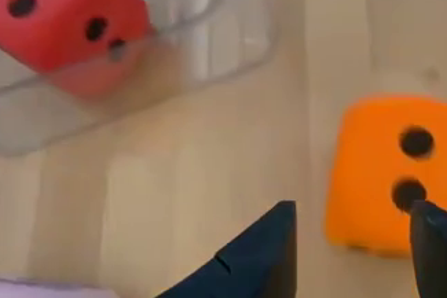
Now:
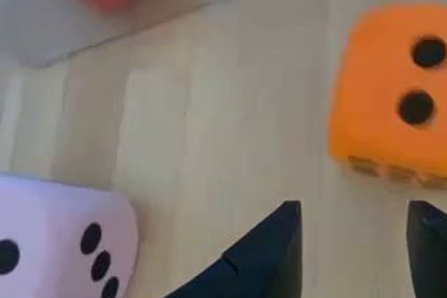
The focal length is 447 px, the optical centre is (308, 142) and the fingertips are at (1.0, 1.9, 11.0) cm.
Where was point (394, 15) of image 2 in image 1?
[381, 108]
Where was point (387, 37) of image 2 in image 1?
[377, 129]
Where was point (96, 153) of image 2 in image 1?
[78, 242]
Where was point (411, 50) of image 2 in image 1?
[400, 141]
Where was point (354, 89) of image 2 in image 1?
[349, 179]
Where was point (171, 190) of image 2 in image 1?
[159, 279]
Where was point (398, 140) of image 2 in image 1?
[393, 226]
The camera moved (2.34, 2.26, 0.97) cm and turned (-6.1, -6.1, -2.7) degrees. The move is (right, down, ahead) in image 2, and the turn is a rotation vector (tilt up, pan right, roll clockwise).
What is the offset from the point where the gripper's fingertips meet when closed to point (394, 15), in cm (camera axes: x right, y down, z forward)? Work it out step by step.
Same point in image 1: (381, 108)
Lens distortion: small
With the camera's turn undone = (381, 108) rotated by (6.1, 6.1, 2.7) degrees = (435, 63)
Parallax in y = 63 - 15 = 48 px
Pixels from centre = 63 - 142 = -79 px
Depth = (focal length × move down - pixels from centre × move ahead) / parallax = (447 × 2.26 - (-79) × 0.97) / 48 = (1010.22 - (-76.63)) / 48 = 1086.85 / 48 = 22.6 cm
Right of the camera = (x - centre x) × depth / focal length = (394 - 308) × 22.6 / 447 = 4.3 cm
Down from the camera = (y - centre y) × depth / focal length = (15 - 142) × 22.6 / 447 = -6.4 cm
From the fingertips = (right, down, depth) - fingertips = (4.3, -6.4, 22.6) - (1.0, 1.9, 11.0) = (3.3, -8.3, 11.6) cm
Between the fingers? no
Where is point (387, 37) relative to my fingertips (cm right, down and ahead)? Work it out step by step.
Same point in image 1: (377, 129)
Lens distortion: small
With the camera's turn undone = (377, 129) rotated by (6.1, 6.1, 2.7) degrees = (429, 85)
Parallax in y = 85 - 37 = 48 px
Pixels from centre = 85 - 142 = -57 px
Depth = (focal length × move down - pixels from centre × move ahead) / parallax = (447 × 2.26 - (-57) × 0.97) / 48 = (1010.22 - (-55.29)) / 48 = 1065.51 / 48 = 22.2 cm
Right of the camera = (x - centre x) × depth / focal length = (387 - 308) × 22.2 / 447 = 3.9 cm
Down from the camera = (y - centre y) × depth / focal length = (37 - 142) × 22.2 / 447 = -5.2 cm
From the fingertips = (right, down, depth) - fingertips = (3.9, -5.2, 22.2) - (1.0, 1.9, 11.0) = (2.9, -7.1, 11.2) cm
Between the fingers? no
